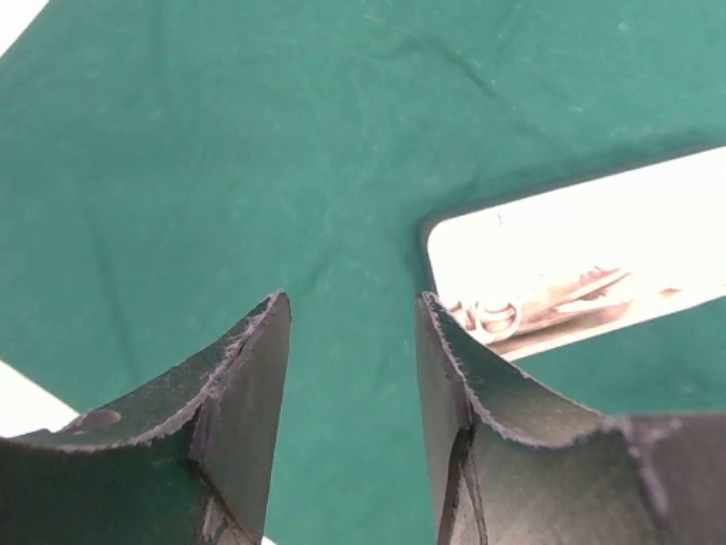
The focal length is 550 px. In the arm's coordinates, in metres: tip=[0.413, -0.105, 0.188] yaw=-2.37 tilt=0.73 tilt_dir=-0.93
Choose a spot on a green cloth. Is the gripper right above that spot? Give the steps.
Green cloth: pixel (304, 58)
Going straight down, the gripper lands at: (330, 216)
Gap right in the image ~ -0.015 m
Gap up in the image ~ 0.088 m
Image right, in the arm's axes = (cos(yaw), sin(yaw)) = (cos(-2.37), sin(-2.37)) = (-0.717, -0.697)
Image up, in the arm's axes = (-sin(yaw), cos(yaw)) = (0.697, -0.717)
Move = gap right * image right + gap up * image up = -0.015 * (-0.717, -0.697) + 0.088 * (0.697, -0.717) = (0.072, -0.053) m
New position = tip + move = (0.413, -0.105) + (0.072, -0.053) = (0.485, -0.158) m
Length of the move = sqrt(0.072**2 + (-0.053)**2) = 0.089 m
Lined up (within 0.02 m)? 0.089 >= 0.02, so no
